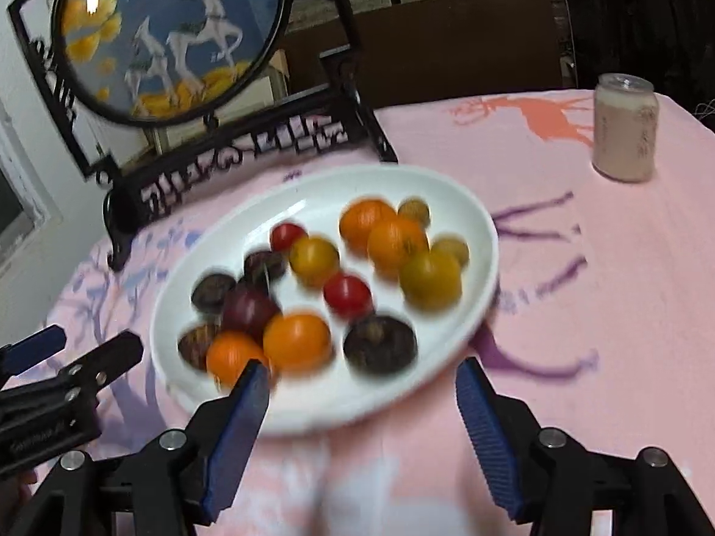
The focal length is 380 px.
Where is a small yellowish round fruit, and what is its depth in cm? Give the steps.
Location: (453, 244)
Opposite edges: (436, 238), (469, 257)
Size in pixels = √((469 − 436)² + (257 − 238)²) = 38 px
Real size ≈ 2.5 cm
Depth = focal length × real size ÷ size in pixels = 380 × 2.5 ÷ 38 = 25.0 cm
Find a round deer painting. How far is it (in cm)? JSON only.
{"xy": [172, 8], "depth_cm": 31.0}
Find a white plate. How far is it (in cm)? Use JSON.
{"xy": [321, 203], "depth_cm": 35.0}
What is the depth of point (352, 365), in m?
0.200
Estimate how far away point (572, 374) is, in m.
0.176
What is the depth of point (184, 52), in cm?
34.8
